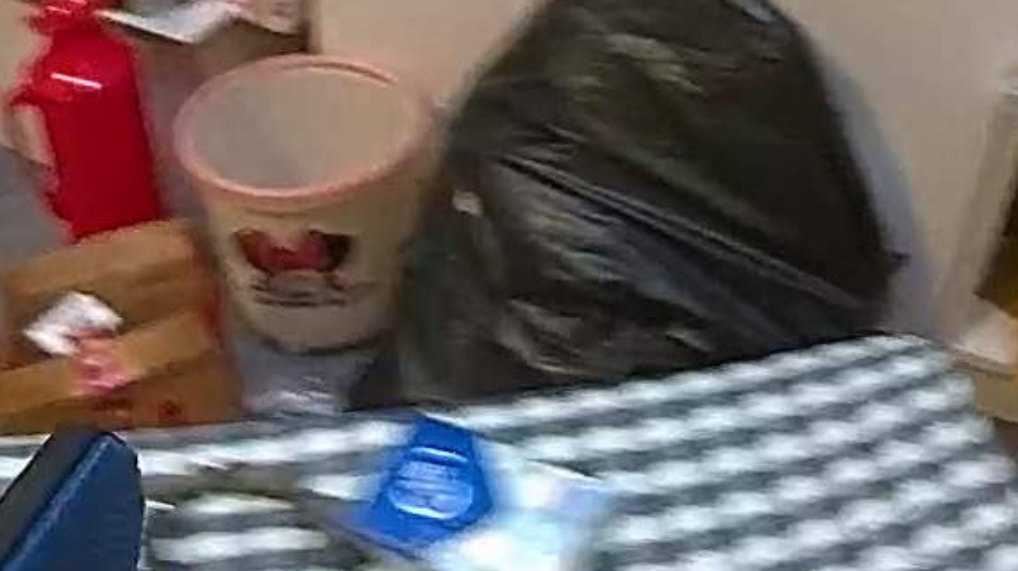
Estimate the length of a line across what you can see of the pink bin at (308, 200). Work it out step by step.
Actual span ≈ 29.5 cm
Edge pixels: (250, 335), (326, 56)
Apparent span = √((326 − 250)² + (335 − 56)²) = 289 px
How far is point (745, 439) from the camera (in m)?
0.386
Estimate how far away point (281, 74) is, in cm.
110.8
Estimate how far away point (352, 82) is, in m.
1.108
